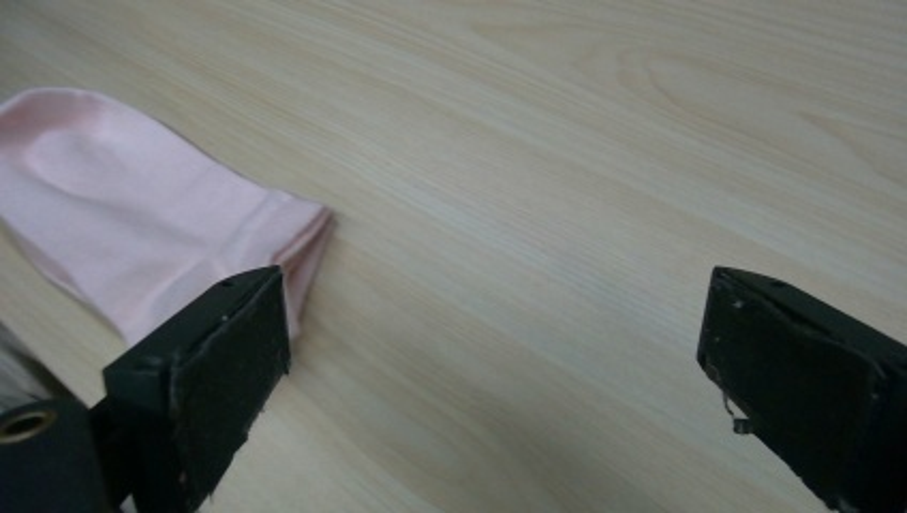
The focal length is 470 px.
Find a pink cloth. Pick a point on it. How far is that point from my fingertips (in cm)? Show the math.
Where the fingertips would meet: pixel (489, 283), depth ≈ 11.2 cm
Pink cloth: pixel (140, 223), depth ≈ 21.0 cm
Forward = object depth - fingertip depth = 21.0 - 11.2 = 9.8 cm
Right of the fingertips ≈ -15.1 cm
Down from the fingertips ≈ -2.1 cm
Distance = √(forward² + right² + down²) = √(9.8² + (-15.1)² + (-2.1)²) = 18.1 cm
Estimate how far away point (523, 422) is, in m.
0.158
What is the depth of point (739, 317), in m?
0.080
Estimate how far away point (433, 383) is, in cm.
16.7
